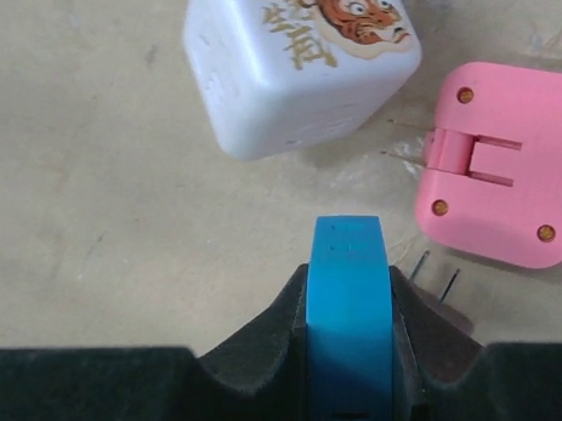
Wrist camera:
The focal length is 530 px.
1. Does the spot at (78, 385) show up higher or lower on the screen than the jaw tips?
Lower.
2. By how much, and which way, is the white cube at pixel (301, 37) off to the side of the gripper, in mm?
Left 14 mm.
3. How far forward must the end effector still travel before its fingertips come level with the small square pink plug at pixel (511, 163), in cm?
~4.0 cm.
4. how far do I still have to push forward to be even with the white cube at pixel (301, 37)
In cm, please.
~4.4 cm.
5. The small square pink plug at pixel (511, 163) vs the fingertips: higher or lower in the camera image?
Higher.
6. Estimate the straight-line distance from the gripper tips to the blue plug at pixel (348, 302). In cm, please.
~5.0 cm.
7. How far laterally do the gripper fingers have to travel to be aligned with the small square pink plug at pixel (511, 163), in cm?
Right 5.3 cm.
